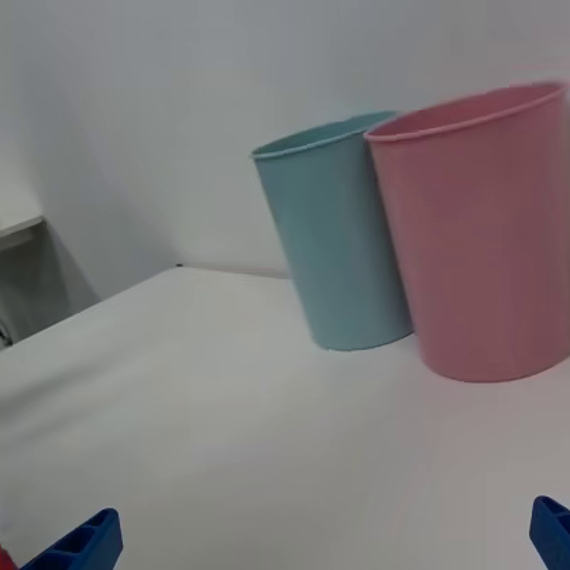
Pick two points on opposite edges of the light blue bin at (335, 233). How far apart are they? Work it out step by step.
Physical size ≈ 27.0 cm
Edge pixels: (321, 125), (380, 346)
Size in the image = √((380 - 321)² + (346 - 125)²) = 229 px
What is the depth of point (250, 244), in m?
0.94
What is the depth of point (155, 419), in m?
0.60
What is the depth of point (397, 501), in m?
0.40
